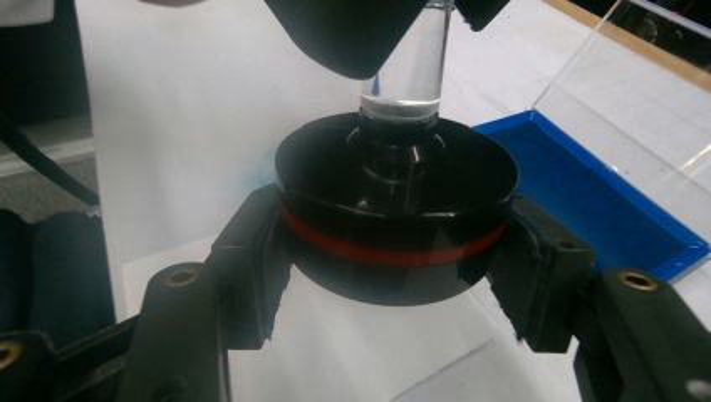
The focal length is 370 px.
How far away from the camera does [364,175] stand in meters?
0.081

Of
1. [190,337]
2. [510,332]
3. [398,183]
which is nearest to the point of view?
[190,337]

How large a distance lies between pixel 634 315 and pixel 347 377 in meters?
0.115

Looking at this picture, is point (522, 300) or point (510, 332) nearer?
point (522, 300)

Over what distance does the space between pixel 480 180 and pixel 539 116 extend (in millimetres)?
208

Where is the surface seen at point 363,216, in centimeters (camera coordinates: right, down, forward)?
(0.2, 0.3, 7.1)

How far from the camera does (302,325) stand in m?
0.160

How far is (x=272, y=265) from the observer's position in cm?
8.0

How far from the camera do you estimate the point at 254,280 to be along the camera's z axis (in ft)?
0.231

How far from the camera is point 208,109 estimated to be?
252mm

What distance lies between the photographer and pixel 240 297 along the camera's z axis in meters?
0.071

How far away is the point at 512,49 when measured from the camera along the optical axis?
358 millimetres

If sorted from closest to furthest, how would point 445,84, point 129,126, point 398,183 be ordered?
point 398,183, point 129,126, point 445,84

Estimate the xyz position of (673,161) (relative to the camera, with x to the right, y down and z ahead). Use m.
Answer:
(0.233, -0.029, 0.265)

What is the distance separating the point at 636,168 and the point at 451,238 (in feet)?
0.845

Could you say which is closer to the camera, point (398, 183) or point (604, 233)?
point (398, 183)

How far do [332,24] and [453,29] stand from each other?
0.374 meters

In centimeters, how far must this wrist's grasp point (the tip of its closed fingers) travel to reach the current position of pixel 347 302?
7.1

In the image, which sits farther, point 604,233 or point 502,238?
point 604,233

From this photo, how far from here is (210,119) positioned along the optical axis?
245mm

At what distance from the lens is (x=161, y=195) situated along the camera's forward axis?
0.659 ft

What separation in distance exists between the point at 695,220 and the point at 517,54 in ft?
0.676

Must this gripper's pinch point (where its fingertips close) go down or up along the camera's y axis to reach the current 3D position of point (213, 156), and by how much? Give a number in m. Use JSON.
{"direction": "up", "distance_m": 0.034}

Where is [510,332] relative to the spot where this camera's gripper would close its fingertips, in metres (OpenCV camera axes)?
(0.063, 0.055, 0.056)

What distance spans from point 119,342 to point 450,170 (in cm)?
7.4

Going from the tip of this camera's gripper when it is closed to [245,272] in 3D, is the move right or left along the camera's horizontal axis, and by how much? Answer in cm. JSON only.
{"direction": "left", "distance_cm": 3.0}

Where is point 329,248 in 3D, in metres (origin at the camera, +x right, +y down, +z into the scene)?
(-0.005, 0.010, 0.078)
